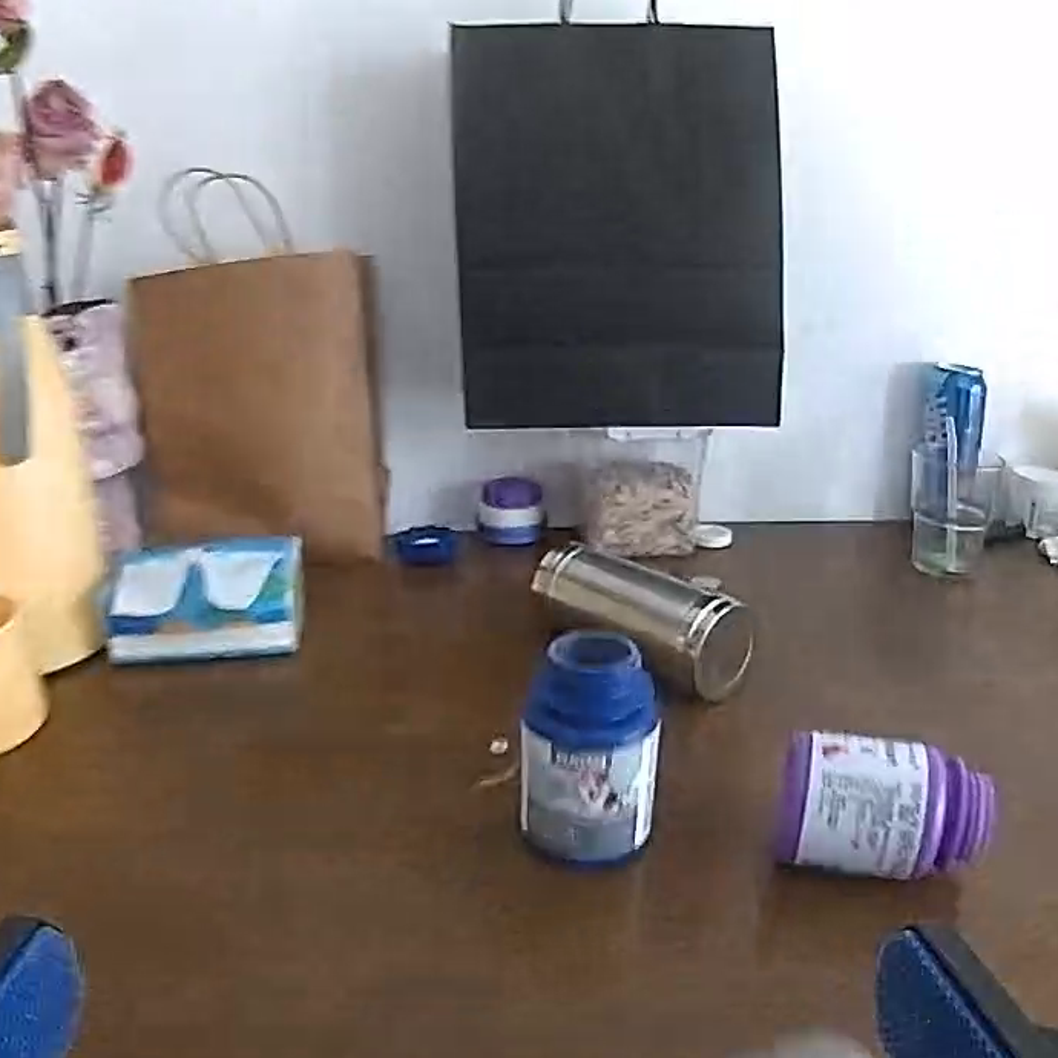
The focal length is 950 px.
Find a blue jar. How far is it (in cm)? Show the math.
Pixel: (589, 750)
Endpoints: (580, 866), (594, 629)
Apparent span = √((594 - 580)² + (866 - 629)²) = 237 px
Real span ≈ 10.9 cm
Distance from the camera = focal length × real span / apparent span = 950 × 10.9 / 237 = 43.7 cm
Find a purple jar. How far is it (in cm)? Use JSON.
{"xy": [883, 807], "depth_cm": 37.6}
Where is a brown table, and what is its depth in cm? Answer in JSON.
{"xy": [206, 888], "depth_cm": 42.1}
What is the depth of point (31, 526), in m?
0.575
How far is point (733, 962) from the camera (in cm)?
36.9
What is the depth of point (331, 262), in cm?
71.3
